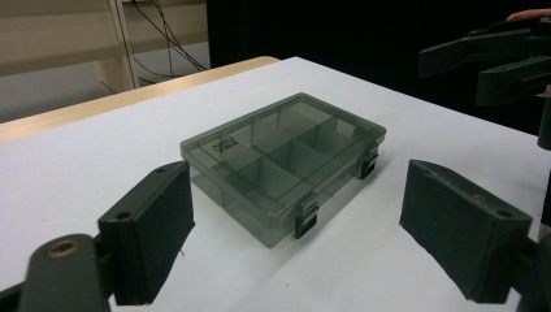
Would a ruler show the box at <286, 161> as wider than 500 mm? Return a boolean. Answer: False
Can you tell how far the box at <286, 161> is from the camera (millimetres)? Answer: Approx. 317 mm
